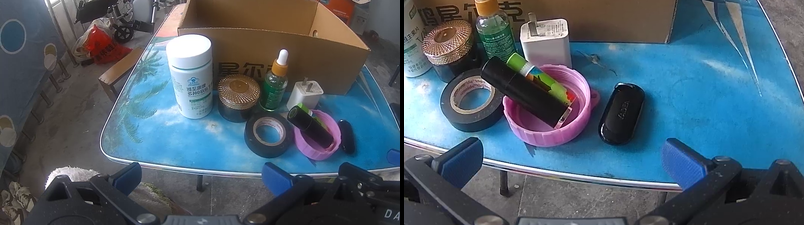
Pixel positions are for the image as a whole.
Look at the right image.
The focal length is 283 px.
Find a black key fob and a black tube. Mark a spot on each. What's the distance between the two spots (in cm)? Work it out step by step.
Black key fob: pixel (622, 114), depth ≈ 23.4 cm
Black tube: pixel (526, 92), depth ≈ 22.8 cm
Difference in the image plane ≈ 8.2 cm
Depth difference = 23.4 − 22.8 = 0.6 cm
Straight-line distance = √(difference in the image plane² + depth difference²) = √(8.2² + 0.6²) = 8.2 cm
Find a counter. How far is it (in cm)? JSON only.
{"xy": [736, 86], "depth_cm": 25.9}
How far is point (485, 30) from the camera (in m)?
0.263
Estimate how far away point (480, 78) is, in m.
0.278
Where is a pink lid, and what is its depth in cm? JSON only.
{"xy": [557, 138], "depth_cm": 22.2}
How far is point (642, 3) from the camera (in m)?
0.270
